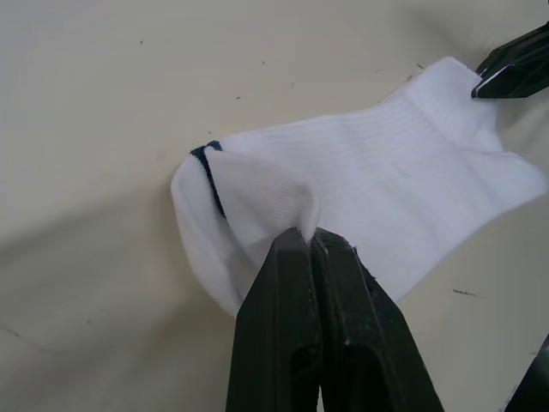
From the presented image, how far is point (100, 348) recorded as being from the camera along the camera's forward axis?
0.315ft

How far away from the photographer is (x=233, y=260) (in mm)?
104

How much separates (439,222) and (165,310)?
11.9cm

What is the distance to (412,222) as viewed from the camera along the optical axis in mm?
141

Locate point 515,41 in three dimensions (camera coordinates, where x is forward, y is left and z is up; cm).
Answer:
(21.1, -15.2, 10.2)

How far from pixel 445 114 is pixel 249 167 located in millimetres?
140

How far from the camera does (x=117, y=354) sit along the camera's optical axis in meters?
0.097

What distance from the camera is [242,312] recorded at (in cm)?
6.5

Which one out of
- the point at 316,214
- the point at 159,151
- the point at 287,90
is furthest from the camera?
the point at 287,90

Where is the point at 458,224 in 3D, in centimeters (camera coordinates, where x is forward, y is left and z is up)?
(15.6, -8.5, -1.0)

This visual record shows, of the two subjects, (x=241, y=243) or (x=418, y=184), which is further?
(x=418, y=184)

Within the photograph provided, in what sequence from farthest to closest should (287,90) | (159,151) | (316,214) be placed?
(287,90) > (159,151) > (316,214)

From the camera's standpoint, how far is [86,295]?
0.100 meters

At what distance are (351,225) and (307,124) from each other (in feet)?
0.146

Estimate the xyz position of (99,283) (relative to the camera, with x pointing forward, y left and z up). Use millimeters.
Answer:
(102, 53, -24)

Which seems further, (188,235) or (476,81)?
(476,81)

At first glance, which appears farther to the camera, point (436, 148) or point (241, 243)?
point (436, 148)

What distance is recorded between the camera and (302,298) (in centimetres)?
6.3

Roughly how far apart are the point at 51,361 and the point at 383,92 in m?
0.207

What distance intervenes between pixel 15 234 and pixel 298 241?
0.276 ft

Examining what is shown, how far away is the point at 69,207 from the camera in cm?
10.8

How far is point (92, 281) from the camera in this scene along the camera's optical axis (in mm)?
102

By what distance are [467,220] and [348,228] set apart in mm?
74
